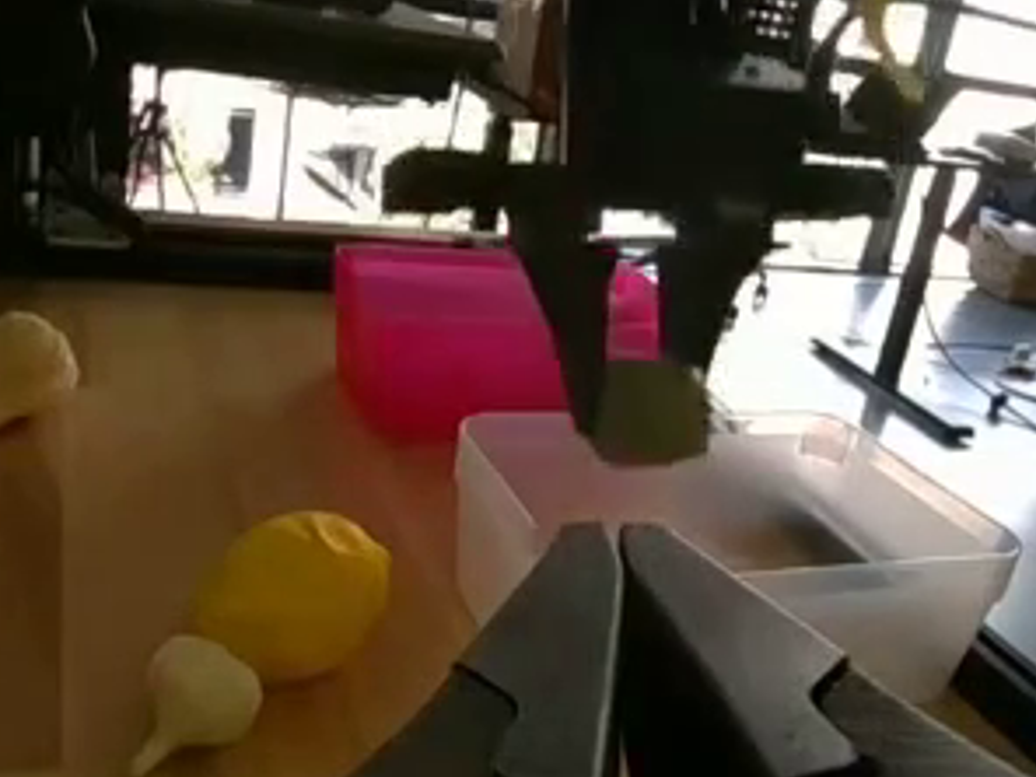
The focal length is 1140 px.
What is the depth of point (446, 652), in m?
0.407
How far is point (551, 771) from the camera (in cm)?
6.1
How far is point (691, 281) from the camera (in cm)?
41.0
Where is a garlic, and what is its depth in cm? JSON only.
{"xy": [204, 687], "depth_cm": 32.9}
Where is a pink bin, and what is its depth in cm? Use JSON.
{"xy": [446, 355], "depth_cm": 55.1}
